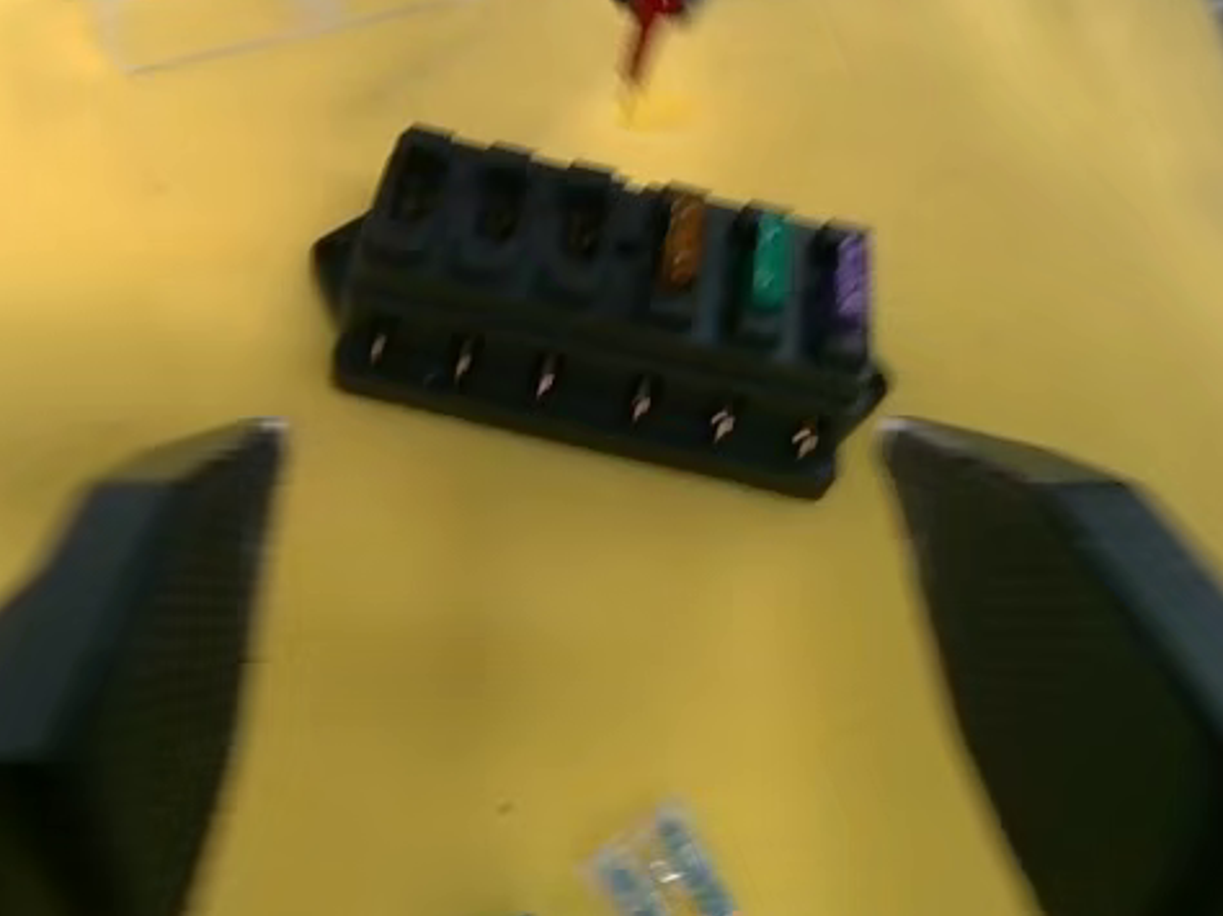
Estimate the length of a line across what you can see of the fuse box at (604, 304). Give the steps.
Physical size ~ 4.7 cm
Edge pixels: (572, 445), (632, 186)
Size in pixels = sqrt((632 - 572)**2 + (445 - 186)**2) = 266 px
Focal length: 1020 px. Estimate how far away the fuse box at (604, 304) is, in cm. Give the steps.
Distance from the camera = focal length * physical size / size in pixels = 1020 * 4.7 / 266 = 18.0 cm
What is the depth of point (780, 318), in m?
0.168
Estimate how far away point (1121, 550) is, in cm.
6.9
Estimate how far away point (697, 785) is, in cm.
15.0
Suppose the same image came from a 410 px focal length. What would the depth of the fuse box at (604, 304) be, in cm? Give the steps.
Distance from the camera = focal length * physical size / size in pixels = 410 * 4.7 / 266 = 7.2 cm
